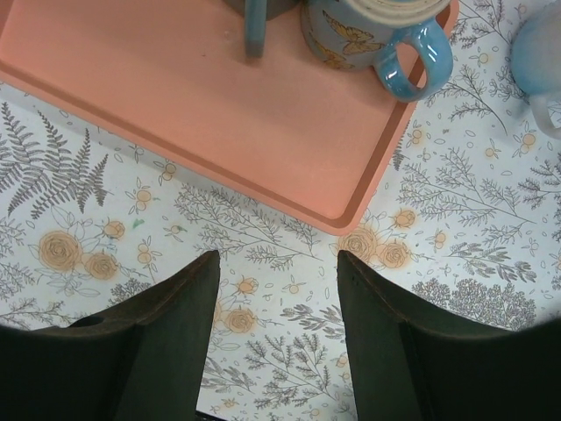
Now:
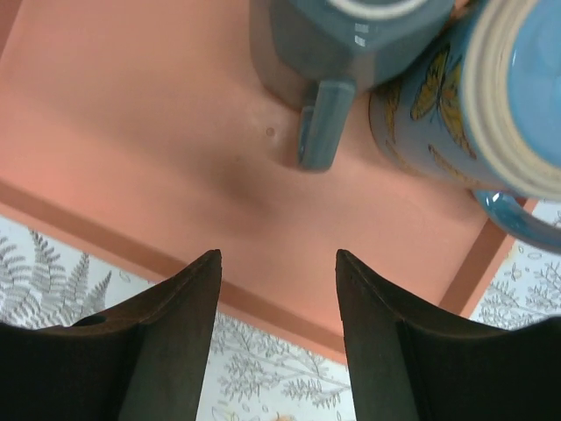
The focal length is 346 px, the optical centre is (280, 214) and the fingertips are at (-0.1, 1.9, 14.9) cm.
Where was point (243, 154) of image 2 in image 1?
[206, 52]
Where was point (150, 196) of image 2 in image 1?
[137, 85]
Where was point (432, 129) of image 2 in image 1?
out of view
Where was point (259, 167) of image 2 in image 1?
[218, 63]
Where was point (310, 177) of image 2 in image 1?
[259, 72]
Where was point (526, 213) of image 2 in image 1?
[411, 84]
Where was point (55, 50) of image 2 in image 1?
out of view
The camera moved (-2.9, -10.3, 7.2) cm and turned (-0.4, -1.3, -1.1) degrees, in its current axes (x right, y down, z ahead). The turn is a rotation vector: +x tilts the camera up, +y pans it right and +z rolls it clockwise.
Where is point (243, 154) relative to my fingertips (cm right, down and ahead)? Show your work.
In image 1: (206, 52)
Lens distortion: small
With the camera's turn undone = (206, 52) rotated by (0.4, 1.3, 1.1) degrees = (217, 48)
Shift in y = 48 - 154 = -106 px
Pixels from centre = 48 - 214 = -166 px
Depth = (focal length × move down - pixels from centre × move ahead) / shift = (346 × (-10.3) - (-166) × 7.2) / (-106) = (-3563.8 - (-1195.2)) / (-106) = -2368.6 / (-106) = 22.3 cm
Right of the camera = (x - centre x) × depth / focal length = (243 - 280) × 22.3 / 346 = -2.4 cm
Down from the camera = (y - centre y) × depth / focal length = (154 - 214) × 22.3 / 346 = -3.9 cm
From the fingertips = (right, down, depth) - fingertips = (-2.4, -3.9, 22.3) - (-0.1, 1.9, 14.9) = (-2.3, -5.8, 7.4) cm
If I closed now, would that point be between the fingertips? no
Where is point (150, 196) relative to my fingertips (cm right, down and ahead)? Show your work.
In image 1: (137, 85)
Lens distortion: small
With the camera's turn undone = (137, 85) rotated by (0.4, 1.3, 1.1) degrees = (148, 81)
Shift in y = 81 - 196 = -115 px
Pixels from centre = 81 - 214 = -133 px
Depth = (focal length × move down - pixels from centre × move ahead) / shift = (346 × (-10.3) - (-133) × 7.2) / (-115) = (-3563.8 - (-957.6)) / (-115) = -2606.2 / (-115) = 22.7 cm
Right of the camera = (x - centre x) × depth / focal length = (150 - 280) × 22.7 / 346 = -8.5 cm
Down from the camera = (y - centre y) × depth / focal length = (196 - 214) × 22.7 / 346 = -1.2 cm
From the fingertips = (right, down, depth) - fingertips = (-8.5, -1.2, 22.7) - (-0.1, 1.9, 14.9) = (-8.4, -3.1, 7.8) cm
If I closed now, would that point be between the fingertips? no
